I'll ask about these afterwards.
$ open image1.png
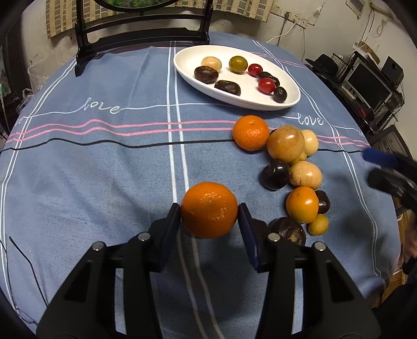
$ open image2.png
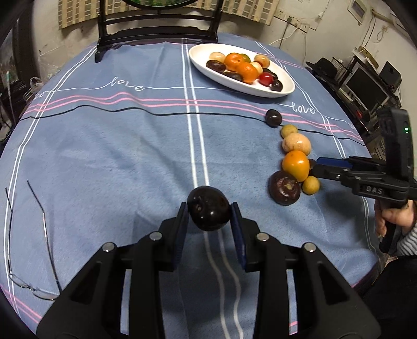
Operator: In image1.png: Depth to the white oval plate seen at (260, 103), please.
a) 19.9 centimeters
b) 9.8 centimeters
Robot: a)
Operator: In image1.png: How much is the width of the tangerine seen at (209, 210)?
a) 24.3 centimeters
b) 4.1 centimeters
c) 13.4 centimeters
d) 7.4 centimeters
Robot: b)
